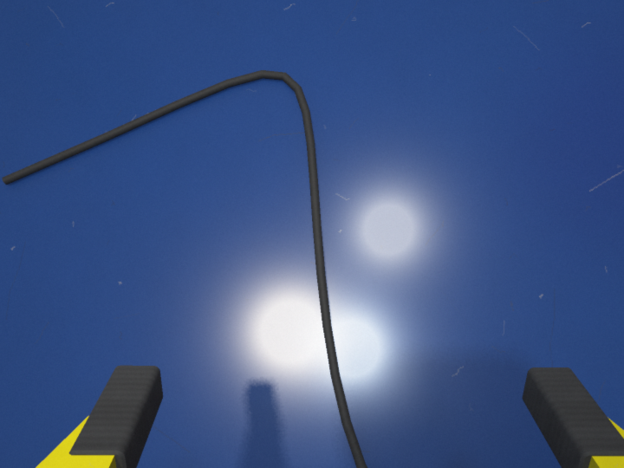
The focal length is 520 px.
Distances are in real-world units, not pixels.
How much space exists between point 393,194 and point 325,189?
3.2 centimetres

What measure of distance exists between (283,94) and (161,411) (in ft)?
0.51

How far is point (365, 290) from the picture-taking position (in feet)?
0.75

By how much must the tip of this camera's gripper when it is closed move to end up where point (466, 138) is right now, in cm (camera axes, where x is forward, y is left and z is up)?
(11.8, -6.4, 8.0)

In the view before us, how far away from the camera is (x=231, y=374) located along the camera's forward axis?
0.22m

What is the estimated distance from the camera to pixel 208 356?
0.23 m

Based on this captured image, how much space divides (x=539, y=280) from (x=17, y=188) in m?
0.25

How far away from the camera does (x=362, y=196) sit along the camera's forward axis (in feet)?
0.79

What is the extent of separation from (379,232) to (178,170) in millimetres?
100

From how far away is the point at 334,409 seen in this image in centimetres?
21.8

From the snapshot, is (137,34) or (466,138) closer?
(466,138)

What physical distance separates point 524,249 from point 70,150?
0.22 metres

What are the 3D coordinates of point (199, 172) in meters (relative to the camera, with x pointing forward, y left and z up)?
(0.248, 0.053, 0.029)

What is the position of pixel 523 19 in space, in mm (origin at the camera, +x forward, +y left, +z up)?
(255, -103, 105)

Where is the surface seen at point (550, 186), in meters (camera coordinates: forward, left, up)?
(0.234, -0.107, 0.021)

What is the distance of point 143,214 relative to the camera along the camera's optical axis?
0.24 m

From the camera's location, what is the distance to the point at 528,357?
217 millimetres

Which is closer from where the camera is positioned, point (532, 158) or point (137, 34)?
point (532, 158)

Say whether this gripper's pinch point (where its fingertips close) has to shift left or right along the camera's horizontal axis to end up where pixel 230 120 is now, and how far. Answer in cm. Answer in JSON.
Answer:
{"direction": "left", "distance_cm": 4.7}

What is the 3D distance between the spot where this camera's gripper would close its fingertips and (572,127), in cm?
18.2

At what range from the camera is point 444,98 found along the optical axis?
248 millimetres

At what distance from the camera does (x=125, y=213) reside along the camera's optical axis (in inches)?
9.67

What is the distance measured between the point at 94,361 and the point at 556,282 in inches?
8.05
